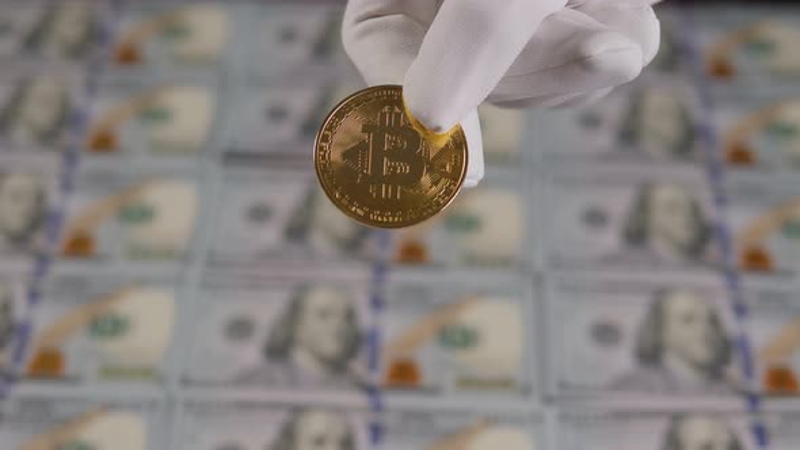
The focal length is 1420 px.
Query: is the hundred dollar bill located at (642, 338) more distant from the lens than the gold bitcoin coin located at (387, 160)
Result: yes
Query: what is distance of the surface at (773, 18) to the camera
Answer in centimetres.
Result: 75.9 centimetres
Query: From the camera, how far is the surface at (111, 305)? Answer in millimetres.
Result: 632 millimetres
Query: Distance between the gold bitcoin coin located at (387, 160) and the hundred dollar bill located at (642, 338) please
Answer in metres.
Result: 0.269 metres
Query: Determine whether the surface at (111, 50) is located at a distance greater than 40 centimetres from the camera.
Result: yes
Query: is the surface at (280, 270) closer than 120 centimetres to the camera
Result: yes
